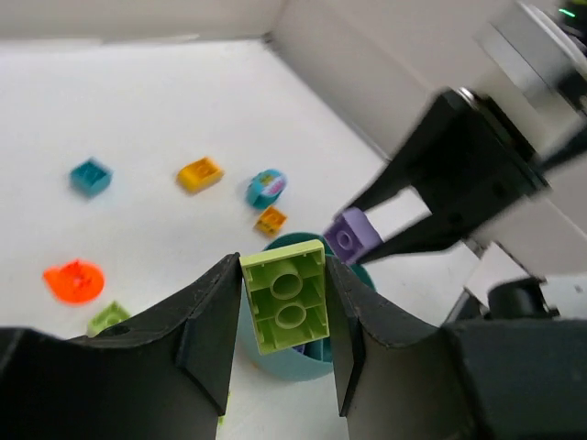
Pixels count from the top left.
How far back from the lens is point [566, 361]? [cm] The depth is 3.1 cm.
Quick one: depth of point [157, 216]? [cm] 44.9 cm or so.
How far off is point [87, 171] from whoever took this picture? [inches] About 16.6 in from the camera.
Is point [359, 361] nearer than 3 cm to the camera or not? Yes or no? No
